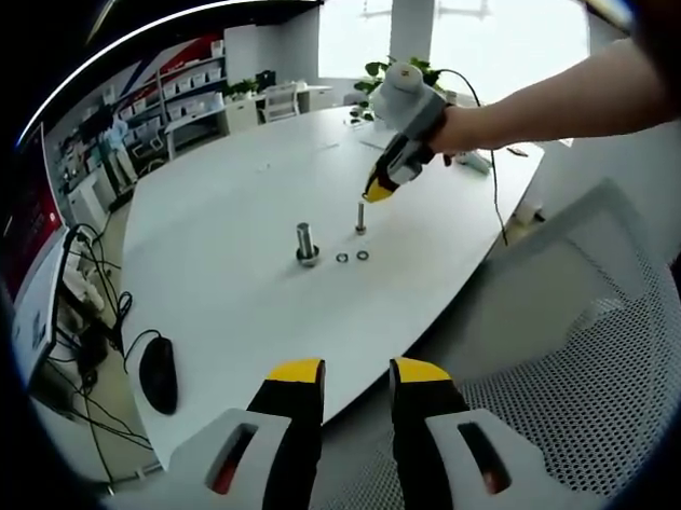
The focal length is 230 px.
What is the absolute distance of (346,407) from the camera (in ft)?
0.702

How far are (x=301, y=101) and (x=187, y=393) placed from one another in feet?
12.785

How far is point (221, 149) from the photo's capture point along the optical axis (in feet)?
2.671

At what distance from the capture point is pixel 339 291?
320mm

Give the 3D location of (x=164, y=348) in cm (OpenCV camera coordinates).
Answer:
(-25.6, 13.4, 23.5)

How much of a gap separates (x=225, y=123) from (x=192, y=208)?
10.766 ft

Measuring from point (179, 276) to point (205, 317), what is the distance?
0.122 meters

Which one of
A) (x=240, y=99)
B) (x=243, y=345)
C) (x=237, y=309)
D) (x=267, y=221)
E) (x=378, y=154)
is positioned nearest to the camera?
(x=243, y=345)

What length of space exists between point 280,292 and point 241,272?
8.4cm

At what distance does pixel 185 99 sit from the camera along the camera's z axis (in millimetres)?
3347

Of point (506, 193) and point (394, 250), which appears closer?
point (394, 250)

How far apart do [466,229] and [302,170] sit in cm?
43.5

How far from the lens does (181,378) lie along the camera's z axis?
0.221 metres

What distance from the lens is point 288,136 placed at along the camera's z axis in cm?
83.7

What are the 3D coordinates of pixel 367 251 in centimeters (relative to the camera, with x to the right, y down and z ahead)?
(4.4, -0.5, 37.0)

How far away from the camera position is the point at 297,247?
38.2 cm

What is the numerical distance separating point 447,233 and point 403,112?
0.263m

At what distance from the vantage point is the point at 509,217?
435mm

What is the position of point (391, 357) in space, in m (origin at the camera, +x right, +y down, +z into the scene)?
(0.060, 0.124, 0.251)

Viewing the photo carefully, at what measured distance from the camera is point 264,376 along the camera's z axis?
236 millimetres

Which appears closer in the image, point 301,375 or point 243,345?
point 301,375

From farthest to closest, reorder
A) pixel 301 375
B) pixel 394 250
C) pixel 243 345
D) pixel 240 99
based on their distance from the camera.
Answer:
pixel 240 99 → pixel 394 250 → pixel 243 345 → pixel 301 375

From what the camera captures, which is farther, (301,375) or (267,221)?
(267,221)
